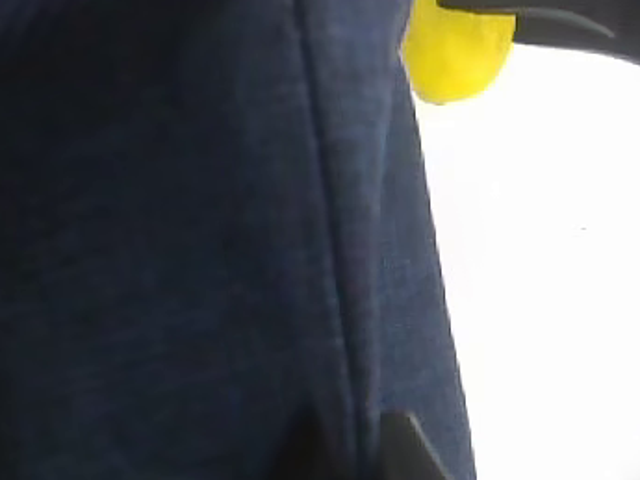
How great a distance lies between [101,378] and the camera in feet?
0.35

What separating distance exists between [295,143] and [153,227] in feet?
0.06

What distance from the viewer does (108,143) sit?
0.10 meters

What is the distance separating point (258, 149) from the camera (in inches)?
4.00

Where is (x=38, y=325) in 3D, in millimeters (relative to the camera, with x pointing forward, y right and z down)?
(107, -33, 10)

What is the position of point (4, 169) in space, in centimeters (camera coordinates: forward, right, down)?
(10.3, -3.5, -0.8)

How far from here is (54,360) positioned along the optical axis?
0.353 feet

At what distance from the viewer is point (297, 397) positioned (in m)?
0.11

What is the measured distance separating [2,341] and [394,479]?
0.05 meters

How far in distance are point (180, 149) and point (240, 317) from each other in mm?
21

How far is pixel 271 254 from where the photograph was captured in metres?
0.10

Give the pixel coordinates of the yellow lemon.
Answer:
[451, 50]

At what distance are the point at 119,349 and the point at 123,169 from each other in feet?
0.07

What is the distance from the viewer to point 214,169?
4.08 inches

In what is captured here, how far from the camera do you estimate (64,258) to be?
0.10 m
